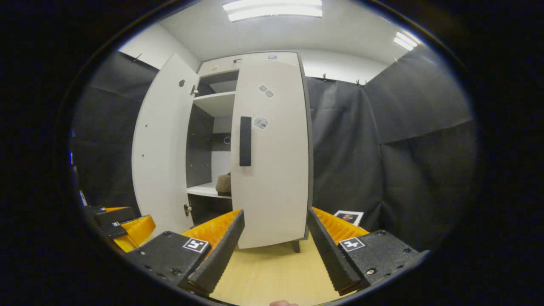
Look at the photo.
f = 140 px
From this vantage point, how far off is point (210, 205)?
Roughly 65.4 cm from the viewpoint.

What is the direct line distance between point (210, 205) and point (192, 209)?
Close to 18.6 cm.

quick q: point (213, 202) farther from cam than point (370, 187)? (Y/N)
N

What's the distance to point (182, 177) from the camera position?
45.5 cm.

